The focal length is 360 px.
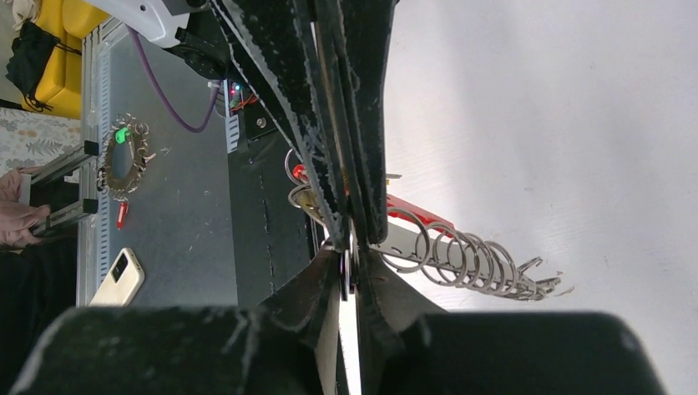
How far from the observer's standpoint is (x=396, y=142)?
0.41 meters

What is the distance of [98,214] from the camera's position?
2.371 feet

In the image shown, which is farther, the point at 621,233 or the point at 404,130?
the point at 404,130

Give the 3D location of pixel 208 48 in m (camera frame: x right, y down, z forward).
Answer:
(-0.171, -0.182, 0.439)

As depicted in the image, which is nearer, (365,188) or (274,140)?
(365,188)

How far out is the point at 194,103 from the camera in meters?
0.61

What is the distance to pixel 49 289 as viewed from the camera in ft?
2.66

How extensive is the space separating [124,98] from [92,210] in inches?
9.38

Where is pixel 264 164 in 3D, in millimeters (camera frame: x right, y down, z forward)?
(-118, -47, 503)

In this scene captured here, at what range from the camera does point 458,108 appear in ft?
1.23

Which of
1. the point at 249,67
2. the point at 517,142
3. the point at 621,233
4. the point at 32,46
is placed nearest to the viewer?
the point at 249,67

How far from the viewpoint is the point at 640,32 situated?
0.991ft

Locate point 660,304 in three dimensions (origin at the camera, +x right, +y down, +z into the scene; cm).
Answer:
(23.9, 8.2, 27.2)

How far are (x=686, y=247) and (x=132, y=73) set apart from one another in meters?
0.88

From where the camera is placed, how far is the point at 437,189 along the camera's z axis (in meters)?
0.37

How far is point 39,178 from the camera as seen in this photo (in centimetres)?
85.1

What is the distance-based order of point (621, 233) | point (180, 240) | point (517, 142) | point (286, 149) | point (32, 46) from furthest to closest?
1. point (32, 46)
2. point (180, 240)
3. point (286, 149)
4. point (517, 142)
5. point (621, 233)

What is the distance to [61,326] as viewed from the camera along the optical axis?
1.27 inches

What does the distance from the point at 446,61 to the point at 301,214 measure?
0.24m

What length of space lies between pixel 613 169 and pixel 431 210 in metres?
0.16

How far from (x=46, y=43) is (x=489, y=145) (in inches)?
107.65

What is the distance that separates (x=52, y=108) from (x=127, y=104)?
204.2 centimetres

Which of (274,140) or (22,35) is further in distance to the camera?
(22,35)
